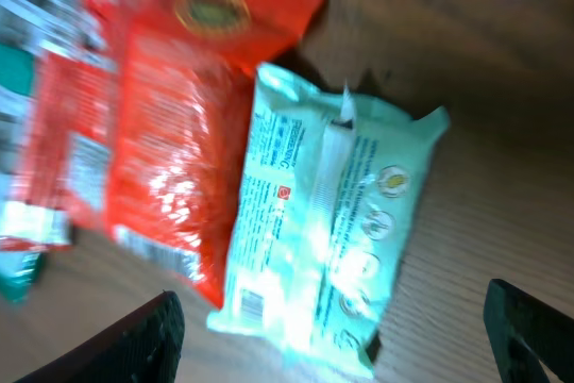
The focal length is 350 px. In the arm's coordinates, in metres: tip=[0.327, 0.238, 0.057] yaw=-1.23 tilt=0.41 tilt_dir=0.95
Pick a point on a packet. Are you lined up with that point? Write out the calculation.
Packet: at (313, 265)
Spot straight below the gripper: (353, 265)
Offset right in the image ≈ -0.017 m
Offset up in the image ≈ 0.000 m
Image right, in the arm's axes = (cos(yaw), sin(yaw)) = (cos(-1.23), sin(-1.23)) = (0.334, -0.942)
Image up, in the arm's axes = (-sin(yaw), cos(yaw)) = (0.942, 0.334)
Move = offset right × image right + offset up × image up = -0.017 × (0.334, -0.942) + 0.000 × (0.942, 0.334) = (-0.006, 0.016) m
Goal = tip + move = (0.327, 0.238) + (-0.006, 0.016) = (0.321, 0.254) m
Distance to move = √((-0.006)² + 0.016²) = 0.017 m
Lined up (within 0.02 m)? 0.017 < 0.02, so yes
